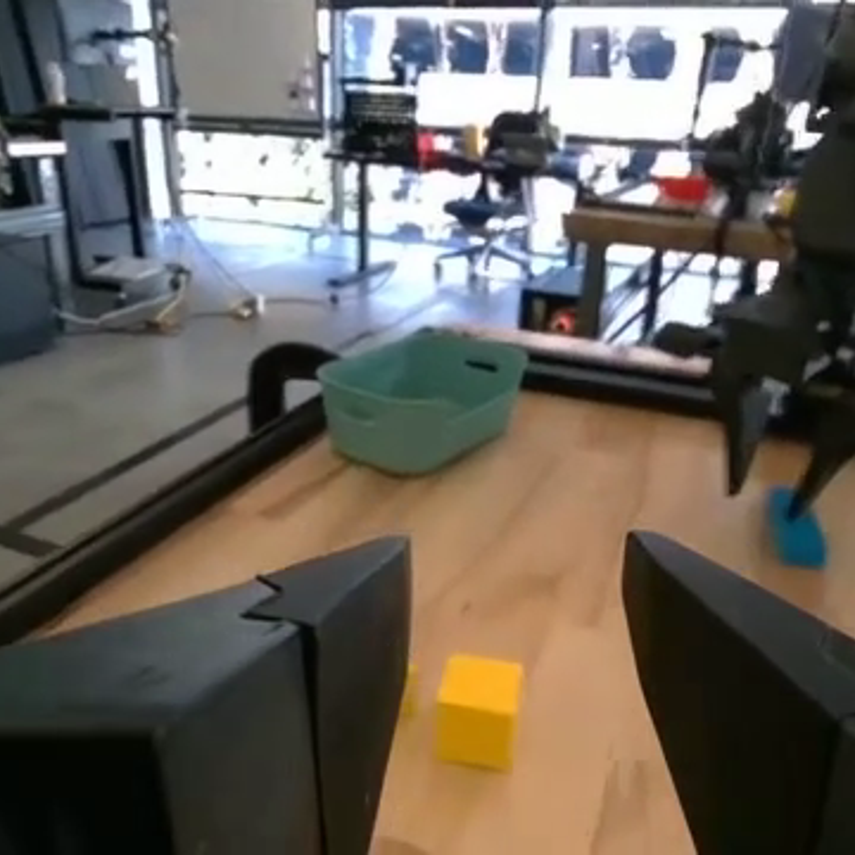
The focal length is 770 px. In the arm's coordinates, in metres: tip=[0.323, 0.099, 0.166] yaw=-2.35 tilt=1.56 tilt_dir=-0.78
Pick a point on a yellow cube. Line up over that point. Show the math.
Yellow cube: pixel (480, 680)
Spot straight below the gripper: below the picture
Offset right in the picture ≈ 0.009 m
Offset up in the picture ≈ 0.156 m
Picture right, in the arm's axes = (cos(yaw), sin(yaw)) = (cos(-2.35), sin(-2.35)) = (-0.703, -0.711)
Picture up, in the arm's axes = (-sin(yaw), cos(yaw)) = (0.711, -0.703)
Move = offset right × picture right + offset up × picture up = 0.009 × (-0.703, -0.711) + 0.156 × (0.711, -0.703) = (0.105, -0.116) m
New position = tip + move = (0.323, 0.099) + (0.105, -0.116) = (0.428, -0.017) m
Distance to move = √(0.105² + (-0.116)²) = 0.156 m
Already lined up (within 0.02 m)? 0.156 ≥ 0.02, so no
